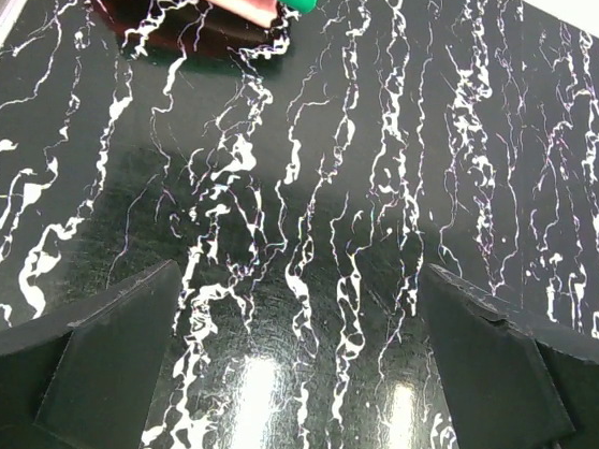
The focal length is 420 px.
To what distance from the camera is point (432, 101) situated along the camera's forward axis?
522mm

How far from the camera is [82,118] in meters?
0.38

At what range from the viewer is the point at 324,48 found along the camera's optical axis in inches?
19.38

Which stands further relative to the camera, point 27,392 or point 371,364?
point 371,364

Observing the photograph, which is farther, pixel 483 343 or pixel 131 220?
pixel 131 220

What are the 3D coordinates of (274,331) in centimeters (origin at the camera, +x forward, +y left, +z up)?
(38.4, 2.3, -9.8)

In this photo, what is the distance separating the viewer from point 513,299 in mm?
476

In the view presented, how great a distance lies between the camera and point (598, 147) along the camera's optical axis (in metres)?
0.60

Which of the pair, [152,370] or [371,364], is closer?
[152,370]

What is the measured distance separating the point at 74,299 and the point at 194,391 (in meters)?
0.12

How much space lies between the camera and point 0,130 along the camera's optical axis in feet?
1.17

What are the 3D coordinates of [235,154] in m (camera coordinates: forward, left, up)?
(0.420, 0.064, 0.070)

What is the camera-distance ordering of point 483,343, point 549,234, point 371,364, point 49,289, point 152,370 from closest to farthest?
point 483,343, point 152,370, point 49,289, point 371,364, point 549,234

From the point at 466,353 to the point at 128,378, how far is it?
0.09 m

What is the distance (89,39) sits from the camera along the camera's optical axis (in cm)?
40.6

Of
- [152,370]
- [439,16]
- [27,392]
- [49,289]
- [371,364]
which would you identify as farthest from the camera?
[439,16]

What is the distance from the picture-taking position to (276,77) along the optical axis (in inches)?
18.12

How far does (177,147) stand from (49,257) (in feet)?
0.48

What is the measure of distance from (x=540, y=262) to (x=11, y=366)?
21.88 inches

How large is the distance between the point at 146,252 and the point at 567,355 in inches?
13.66

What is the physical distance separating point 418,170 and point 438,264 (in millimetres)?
112

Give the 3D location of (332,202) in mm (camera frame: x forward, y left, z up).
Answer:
(438, -34, 23)

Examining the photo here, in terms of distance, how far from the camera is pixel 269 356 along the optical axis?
37.7cm
